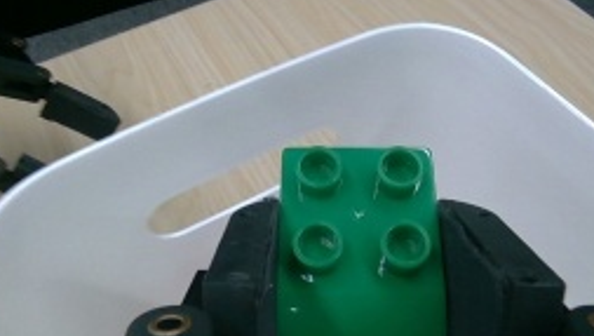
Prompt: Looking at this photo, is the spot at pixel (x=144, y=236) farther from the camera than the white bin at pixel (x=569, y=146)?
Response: Yes

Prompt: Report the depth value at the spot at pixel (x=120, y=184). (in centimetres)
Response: The spot at pixel (x=120, y=184) appears at a camera distance of 17 cm.

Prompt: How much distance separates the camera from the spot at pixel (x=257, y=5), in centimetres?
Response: The depth of the spot at pixel (x=257, y=5) is 44 cm.

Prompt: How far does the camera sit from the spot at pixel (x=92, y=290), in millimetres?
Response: In this image, the depth of the spot at pixel (x=92, y=290) is roughly 189 mm.

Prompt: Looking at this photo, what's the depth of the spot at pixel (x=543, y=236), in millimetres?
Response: In camera coordinates, the spot at pixel (x=543, y=236) has a depth of 189 mm.

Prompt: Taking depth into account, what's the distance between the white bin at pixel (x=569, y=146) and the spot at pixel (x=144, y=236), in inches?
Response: The white bin at pixel (x=569, y=146) and the spot at pixel (x=144, y=236) sit about 6 in from each other.

